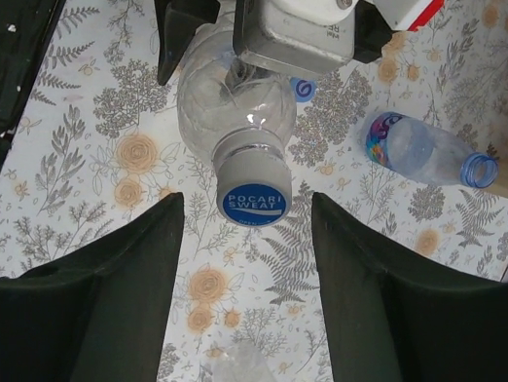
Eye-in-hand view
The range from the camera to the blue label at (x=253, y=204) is 15cm.
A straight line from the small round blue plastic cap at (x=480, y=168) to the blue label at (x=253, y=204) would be 27cm long.
